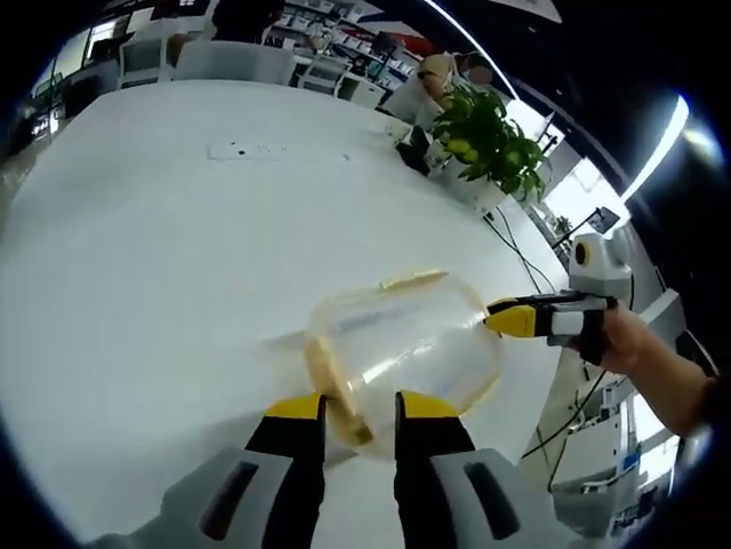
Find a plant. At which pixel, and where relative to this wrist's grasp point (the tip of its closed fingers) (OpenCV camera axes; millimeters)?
[489, 137], offset (332, -423, 345)

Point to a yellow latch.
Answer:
(334, 383)

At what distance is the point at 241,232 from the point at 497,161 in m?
0.610

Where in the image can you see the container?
[402,351]

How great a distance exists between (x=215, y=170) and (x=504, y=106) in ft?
2.314

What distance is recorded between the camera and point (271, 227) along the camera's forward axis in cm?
24.8

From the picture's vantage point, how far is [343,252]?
0.278m

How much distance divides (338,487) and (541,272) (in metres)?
0.951

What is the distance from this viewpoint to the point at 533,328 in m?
0.167

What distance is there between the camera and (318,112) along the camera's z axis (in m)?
0.549

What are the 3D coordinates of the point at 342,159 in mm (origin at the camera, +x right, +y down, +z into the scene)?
(-35, -238, 421)

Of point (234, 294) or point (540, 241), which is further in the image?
point (540, 241)

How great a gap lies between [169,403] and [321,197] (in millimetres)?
300

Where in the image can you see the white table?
(149, 263)

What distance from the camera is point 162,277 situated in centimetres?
15.9

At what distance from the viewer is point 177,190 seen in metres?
0.209

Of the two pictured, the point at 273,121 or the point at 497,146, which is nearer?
the point at 273,121

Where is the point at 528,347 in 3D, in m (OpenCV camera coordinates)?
(0.331, 0.124, 0.381)

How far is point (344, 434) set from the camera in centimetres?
10.9

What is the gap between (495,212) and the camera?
2.609 feet

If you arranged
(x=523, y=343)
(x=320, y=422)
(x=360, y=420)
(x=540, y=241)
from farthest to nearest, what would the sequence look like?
1. (x=540, y=241)
2. (x=523, y=343)
3. (x=360, y=420)
4. (x=320, y=422)
